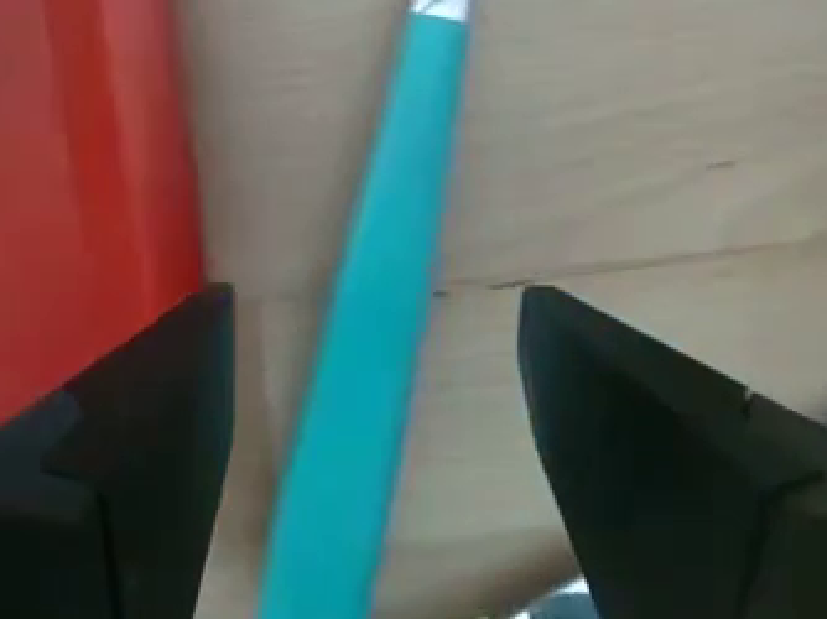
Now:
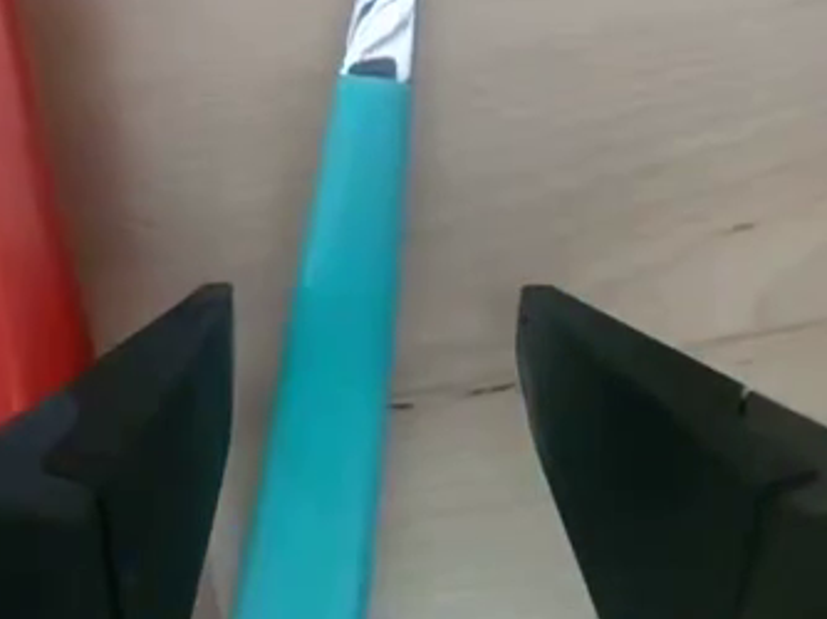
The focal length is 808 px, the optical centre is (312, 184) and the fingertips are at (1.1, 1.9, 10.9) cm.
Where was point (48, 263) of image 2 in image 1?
[177, 167]
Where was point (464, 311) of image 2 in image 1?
[499, 216]
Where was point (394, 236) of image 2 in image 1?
[442, 168]
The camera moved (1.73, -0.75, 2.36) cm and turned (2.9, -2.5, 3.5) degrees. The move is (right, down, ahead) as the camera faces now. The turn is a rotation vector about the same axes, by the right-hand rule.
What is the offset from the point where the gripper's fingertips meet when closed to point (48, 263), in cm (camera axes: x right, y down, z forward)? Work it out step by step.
In image 1: (177, 167)
Lens distortion: small
Corrected for the turn = (177, 167) rotated by (-2.9, 2.5, -3.5) degrees = (213, 215)
Parallax in x = 213 - 48 = 165 px
Pixels from centre = 213 - 312 = -99 px
Depth = (focal length * move right - pixels from centre * move ahead) / parallax = (808 * 1.73 - (-99) * 2.36) / 165 = (1397.84 - (-233.64)) / 165 = 1631.48 / 165 = 9.9 cm
Right of the camera = (x - centre x) * depth / focal length = (48 - 312) * 9.9 / 808 = -3.2 cm
Down from the camera = (y - centre y) * depth / focal length = (263 - 184) * 9.9 / 808 = 1.0 cm
From the fingertips = (right, down, depth) - fingertips = (-3.2, 1.0, 9.9) - (1.1, 1.9, 10.9) = (-4.3, -0.9, -1.0) cm
If I closed now, would that point be between the fingertips? maybe
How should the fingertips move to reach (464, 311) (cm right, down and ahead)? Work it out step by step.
In image 1: (499, 216)
Lens distortion: small
Corrected for the turn = (499, 216) rotated by (-2.9, 2.5, -3.5) degrees = (540, 245)
Parallax in x = 540 - 464 = 76 px
Pixels from centre = 540 - 312 = 228 px
Depth = (focal length * move right - pixels from centre * move ahead) / parallax = (808 * 1.73 - 228 * 2.36) / 76 = (1397.84 - 538.08) / 76 = 859.76 / 76 = 11.3 cm
Right of the camera = (x - centre x) * depth / focal length = (464 - 312) * 11.3 / 808 = 2.1 cm
Down from the camera = (y - centre y) * depth / focal length = (311 - 184) * 11.3 / 808 = 1.8 cm
From the fingertips = (right, down, depth) - fingertips = (2.1, 1.8, 11.3) - (1.1, 1.9, 10.9) = (1.0, -0.1, 0.4) cm
If I closed now, would that point be between the fingertips? yes
